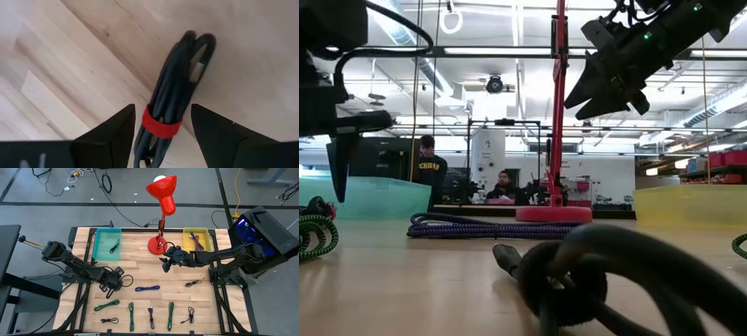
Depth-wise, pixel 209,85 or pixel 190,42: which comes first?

Pixel 190,42.

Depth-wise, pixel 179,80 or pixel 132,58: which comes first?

Pixel 179,80.

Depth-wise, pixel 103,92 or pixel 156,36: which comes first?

Pixel 156,36.

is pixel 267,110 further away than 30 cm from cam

No.

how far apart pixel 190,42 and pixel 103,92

9.8 cm.

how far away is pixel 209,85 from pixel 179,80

3.1 cm.

